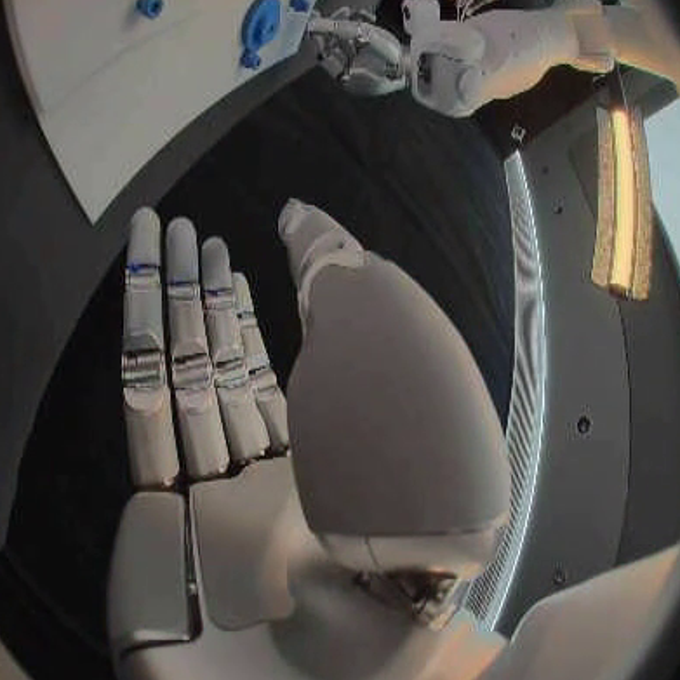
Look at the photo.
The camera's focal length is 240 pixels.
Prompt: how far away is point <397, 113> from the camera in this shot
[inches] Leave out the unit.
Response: 41

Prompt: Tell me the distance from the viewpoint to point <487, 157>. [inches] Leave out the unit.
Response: 70

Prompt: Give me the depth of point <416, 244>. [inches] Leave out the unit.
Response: 35

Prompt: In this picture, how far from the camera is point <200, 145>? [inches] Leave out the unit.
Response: 10

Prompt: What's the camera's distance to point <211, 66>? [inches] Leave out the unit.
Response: 6

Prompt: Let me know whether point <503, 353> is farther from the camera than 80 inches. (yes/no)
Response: No.

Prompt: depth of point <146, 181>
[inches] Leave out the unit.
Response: 7

